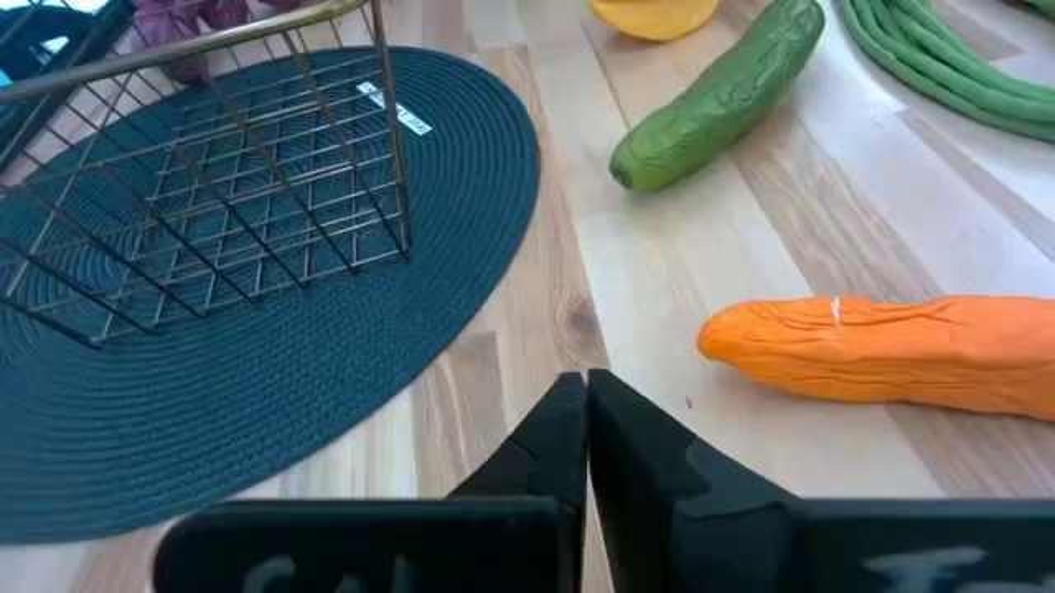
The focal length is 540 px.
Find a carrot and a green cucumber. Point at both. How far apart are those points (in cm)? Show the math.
Carrot: at (953, 351), depth ≈ 16.5 cm
Green cucumber: at (694, 129), depth ≈ 25.1 cm
Gap in the image plane ≈ 11.1 cm
Depth gap = 25.1 − 16.5 = 8.6 cm
Straight-line distance = √(gap in the image plane² + depth gap²) = √(11.1² + 8.6²) = 14.0 cm
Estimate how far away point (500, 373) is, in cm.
21.8
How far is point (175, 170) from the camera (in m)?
0.35
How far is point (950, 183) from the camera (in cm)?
24.5
